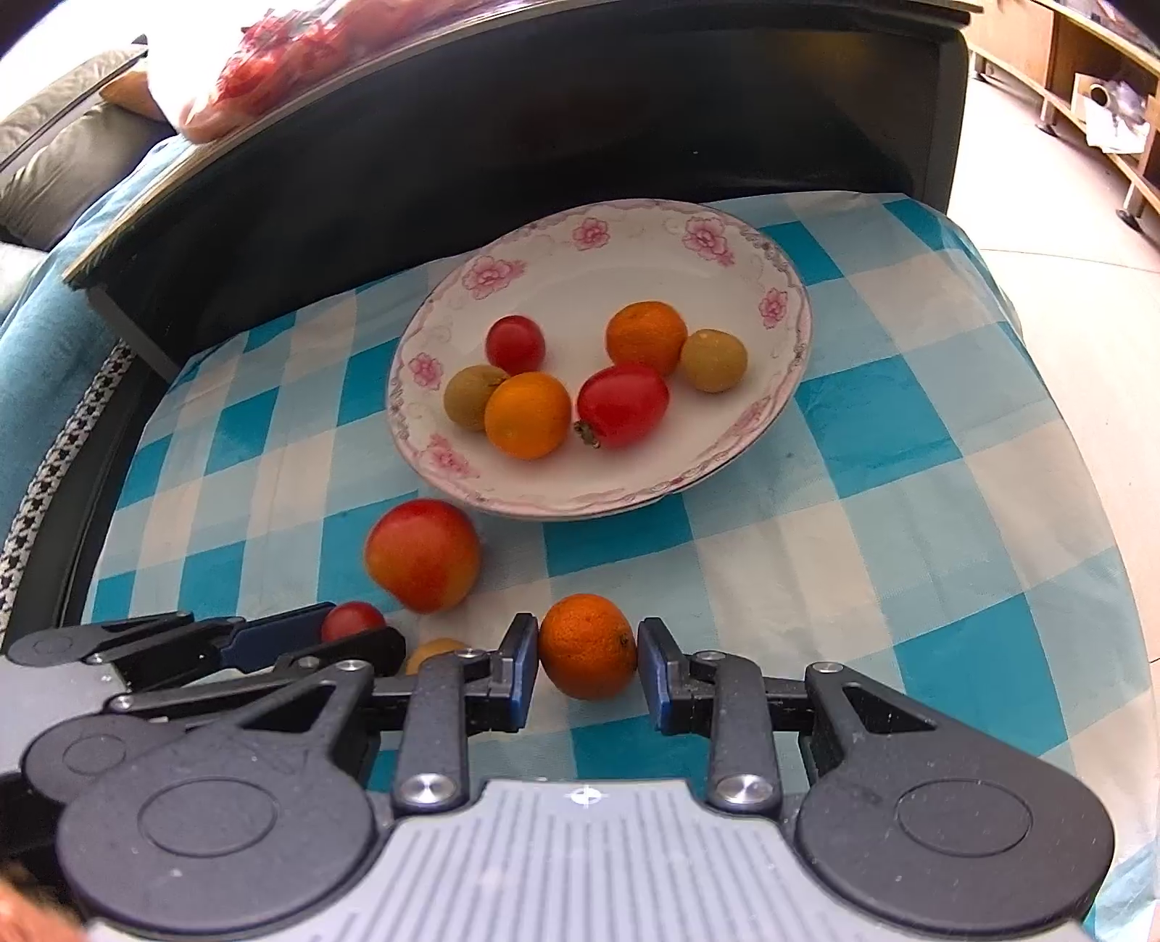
> With the camera turning leftward, would whatever is at the centre of the current view leave the shot later or earlier than the blue checked cloth seen at (916, 527)?
later
> Which way should a virtual pan shift the view, left or right, so that the blue checked cloth seen at (916, 527) drifts toward the edge?
left
